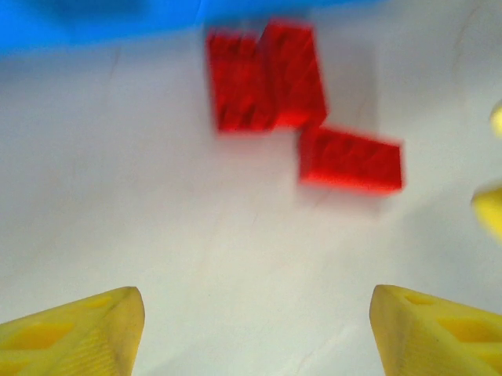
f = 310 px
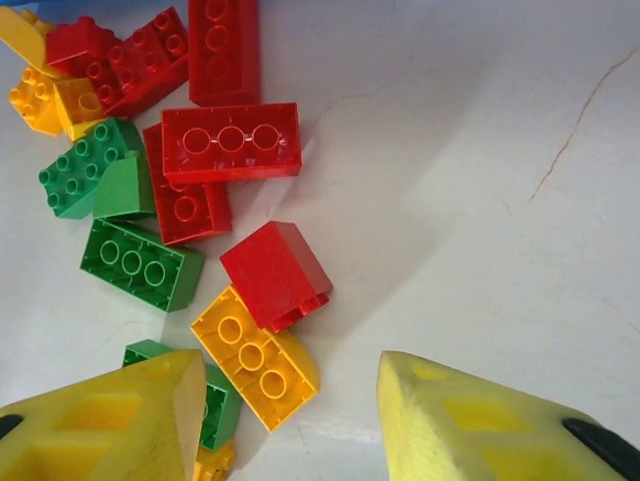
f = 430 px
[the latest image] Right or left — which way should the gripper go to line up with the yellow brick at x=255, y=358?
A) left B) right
A
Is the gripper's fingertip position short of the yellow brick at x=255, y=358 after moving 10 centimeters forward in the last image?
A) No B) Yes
A
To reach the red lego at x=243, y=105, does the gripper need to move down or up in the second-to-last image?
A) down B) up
B
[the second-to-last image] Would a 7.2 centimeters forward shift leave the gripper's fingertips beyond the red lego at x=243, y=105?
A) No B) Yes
A
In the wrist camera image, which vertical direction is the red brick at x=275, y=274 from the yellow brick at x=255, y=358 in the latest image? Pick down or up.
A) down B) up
B
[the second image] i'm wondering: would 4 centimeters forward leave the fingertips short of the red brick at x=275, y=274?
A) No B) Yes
B
